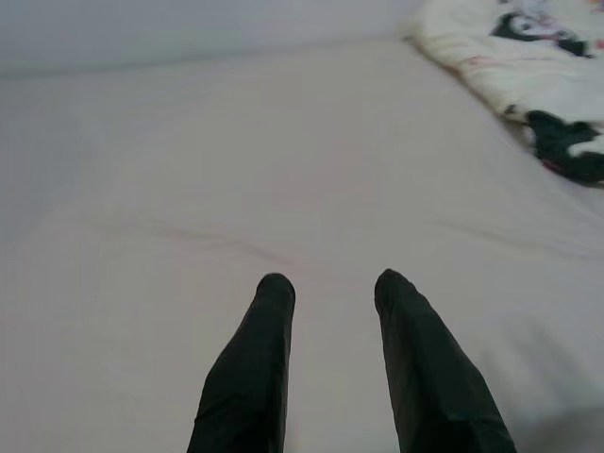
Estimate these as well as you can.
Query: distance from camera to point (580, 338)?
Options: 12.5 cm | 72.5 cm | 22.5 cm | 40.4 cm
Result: 40.4 cm
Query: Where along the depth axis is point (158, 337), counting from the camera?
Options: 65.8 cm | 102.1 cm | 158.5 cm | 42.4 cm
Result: 42.4 cm
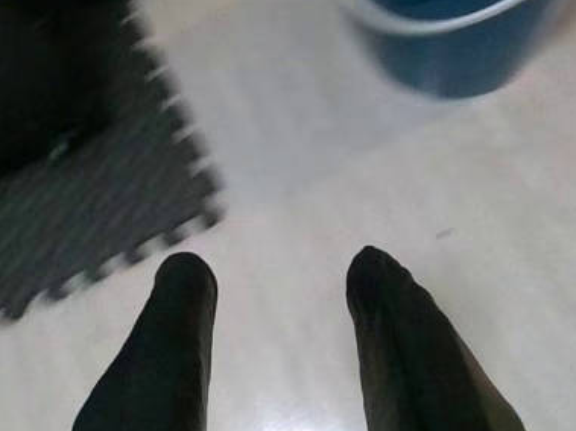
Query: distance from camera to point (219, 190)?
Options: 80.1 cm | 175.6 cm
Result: 80.1 cm
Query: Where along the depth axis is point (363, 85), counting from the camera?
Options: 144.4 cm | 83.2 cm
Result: 83.2 cm
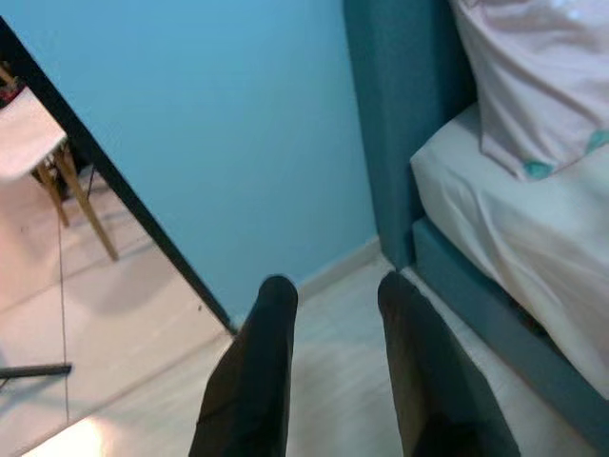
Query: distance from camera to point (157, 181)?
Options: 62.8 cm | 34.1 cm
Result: 62.8 cm
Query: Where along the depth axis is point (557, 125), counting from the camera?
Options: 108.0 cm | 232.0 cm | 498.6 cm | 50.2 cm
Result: 50.2 cm
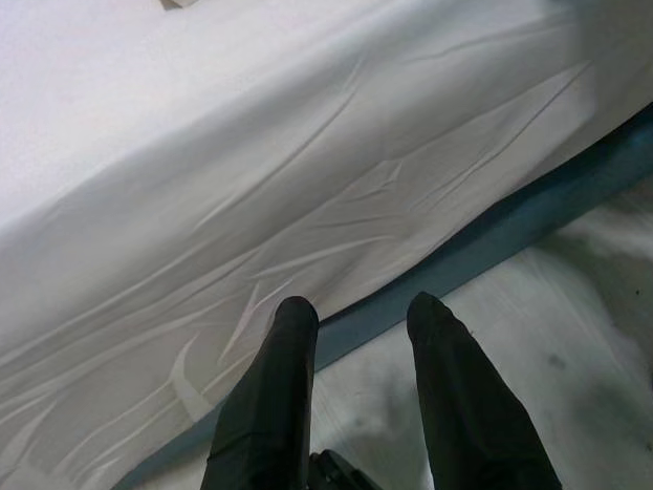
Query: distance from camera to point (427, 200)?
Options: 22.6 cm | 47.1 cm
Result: 22.6 cm
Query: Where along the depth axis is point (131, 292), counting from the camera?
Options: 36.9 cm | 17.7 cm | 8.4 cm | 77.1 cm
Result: 17.7 cm
